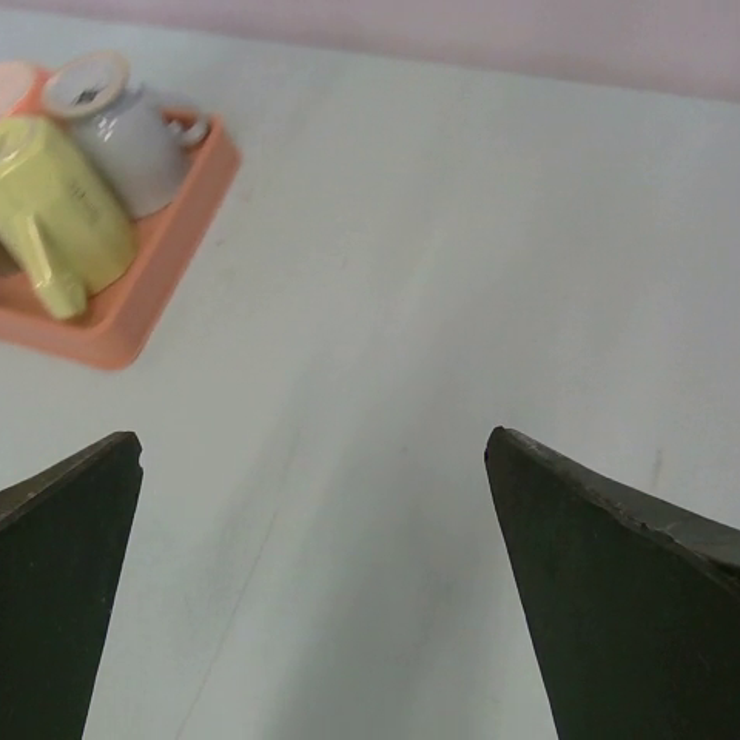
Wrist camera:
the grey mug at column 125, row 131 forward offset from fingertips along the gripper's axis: 32.2 centimetres
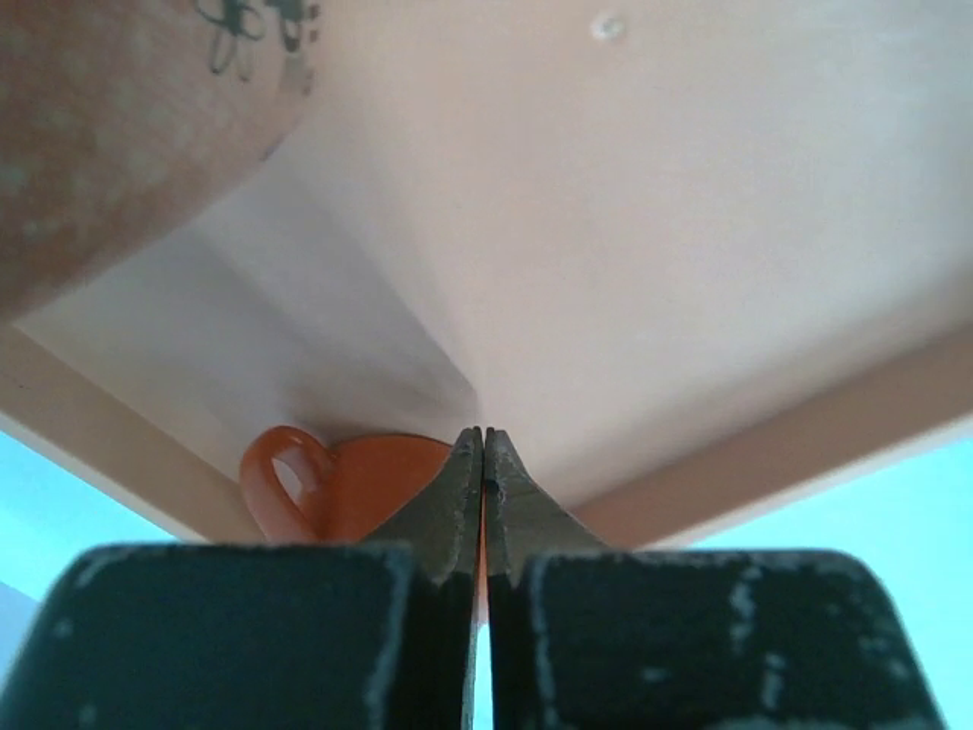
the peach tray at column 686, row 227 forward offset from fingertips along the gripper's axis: 2.1 centimetres
